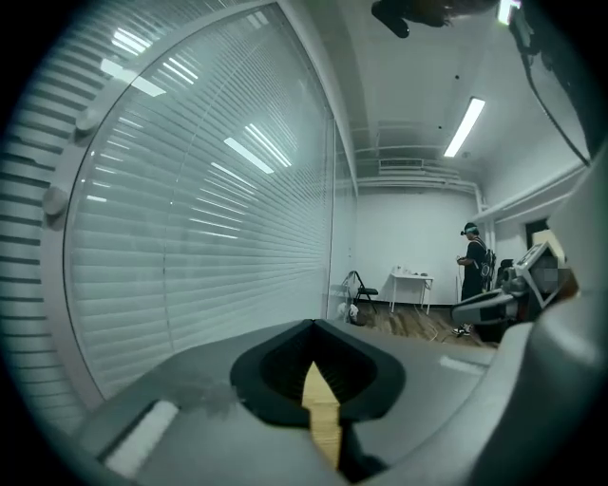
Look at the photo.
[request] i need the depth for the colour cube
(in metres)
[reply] Not visible.
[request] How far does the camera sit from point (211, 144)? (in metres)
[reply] 0.21
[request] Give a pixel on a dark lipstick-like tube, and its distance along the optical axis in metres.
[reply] Can't see any dark lipstick-like tube.
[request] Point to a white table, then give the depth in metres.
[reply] (412, 278), 2.55 m
